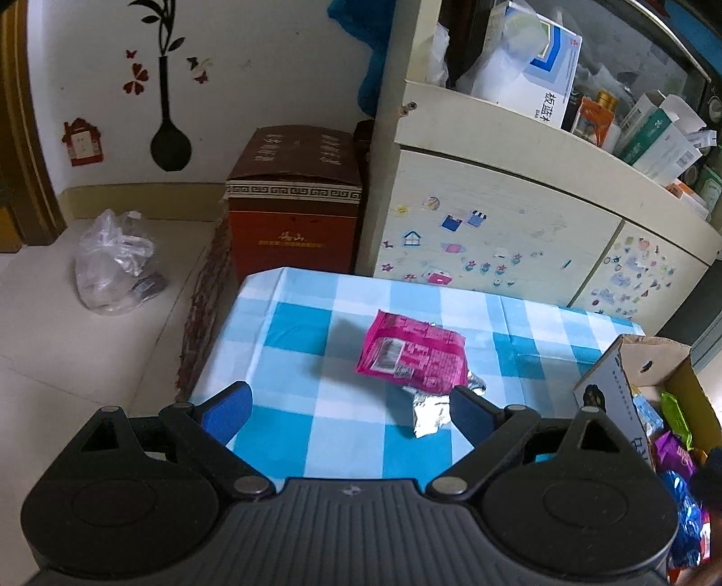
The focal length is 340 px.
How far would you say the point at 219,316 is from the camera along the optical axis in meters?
0.62

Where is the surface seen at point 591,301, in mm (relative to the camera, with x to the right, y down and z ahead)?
(319, -11, 361)

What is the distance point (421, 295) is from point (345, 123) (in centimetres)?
51.7

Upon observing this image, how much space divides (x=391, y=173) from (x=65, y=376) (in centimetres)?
69.0

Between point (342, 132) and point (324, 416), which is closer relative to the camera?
point (324, 416)

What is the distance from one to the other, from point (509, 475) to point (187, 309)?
69.1 cm

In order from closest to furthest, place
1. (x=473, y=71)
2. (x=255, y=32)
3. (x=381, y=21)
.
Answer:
1. (x=473, y=71)
2. (x=381, y=21)
3. (x=255, y=32)

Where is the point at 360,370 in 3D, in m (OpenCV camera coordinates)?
(0.007, 0.043, 0.237)

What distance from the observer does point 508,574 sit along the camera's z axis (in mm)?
35

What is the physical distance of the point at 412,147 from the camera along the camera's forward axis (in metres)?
0.26

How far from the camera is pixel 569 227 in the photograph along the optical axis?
29.1 cm

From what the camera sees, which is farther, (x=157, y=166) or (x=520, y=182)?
(x=157, y=166)

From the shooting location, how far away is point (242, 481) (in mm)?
61

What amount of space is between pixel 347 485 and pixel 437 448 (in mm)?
200

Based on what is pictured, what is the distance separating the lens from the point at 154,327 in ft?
1.97

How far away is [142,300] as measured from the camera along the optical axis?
0.64m

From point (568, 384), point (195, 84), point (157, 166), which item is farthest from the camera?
point (157, 166)

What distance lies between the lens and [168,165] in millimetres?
731

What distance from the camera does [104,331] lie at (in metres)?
0.57

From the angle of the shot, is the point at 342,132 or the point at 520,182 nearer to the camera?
the point at 520,182

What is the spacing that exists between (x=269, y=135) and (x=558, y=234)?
0.54m

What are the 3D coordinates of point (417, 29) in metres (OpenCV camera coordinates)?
(0.051, -0.216, 0.189)

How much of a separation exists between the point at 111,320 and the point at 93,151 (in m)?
0.53
